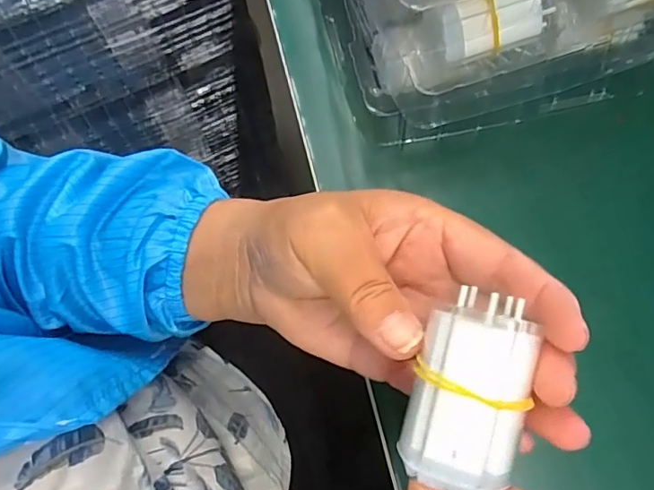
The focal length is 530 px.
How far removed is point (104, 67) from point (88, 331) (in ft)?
1.264

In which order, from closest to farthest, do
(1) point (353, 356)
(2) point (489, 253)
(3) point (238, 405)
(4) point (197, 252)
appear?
(2) point (489, 253)
(1) point (353, 356)
(4) point (197, 252)
(3) point (238, 405)

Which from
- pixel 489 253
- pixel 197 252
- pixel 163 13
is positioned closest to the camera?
pixel 489 253

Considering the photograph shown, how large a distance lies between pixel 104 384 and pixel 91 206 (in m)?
0.089

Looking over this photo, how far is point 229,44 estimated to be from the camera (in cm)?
64.9

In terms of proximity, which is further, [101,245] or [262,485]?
[262,485]

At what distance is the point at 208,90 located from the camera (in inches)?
27.54

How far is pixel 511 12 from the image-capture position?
0.273 metres

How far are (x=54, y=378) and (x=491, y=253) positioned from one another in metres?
0.196

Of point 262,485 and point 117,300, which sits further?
point 262,485

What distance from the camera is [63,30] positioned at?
20.89 inches

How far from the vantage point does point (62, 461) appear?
0.701 feet

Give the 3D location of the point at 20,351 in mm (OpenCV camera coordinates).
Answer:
(-136, 48, 239)

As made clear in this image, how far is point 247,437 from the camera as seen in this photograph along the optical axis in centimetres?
36.7

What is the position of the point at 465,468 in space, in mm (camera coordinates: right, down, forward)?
(43, 69, 159)

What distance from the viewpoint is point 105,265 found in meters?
0.287

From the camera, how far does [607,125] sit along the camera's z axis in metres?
0.336

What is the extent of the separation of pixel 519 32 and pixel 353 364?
196mm

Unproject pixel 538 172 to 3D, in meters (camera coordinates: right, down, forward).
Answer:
(0.144, -0.049, 0.353)

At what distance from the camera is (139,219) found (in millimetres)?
274

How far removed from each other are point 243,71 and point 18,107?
0.262 meters

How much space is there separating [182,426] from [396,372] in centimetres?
14.8

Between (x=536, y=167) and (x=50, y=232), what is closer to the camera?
(x=50, y=232)
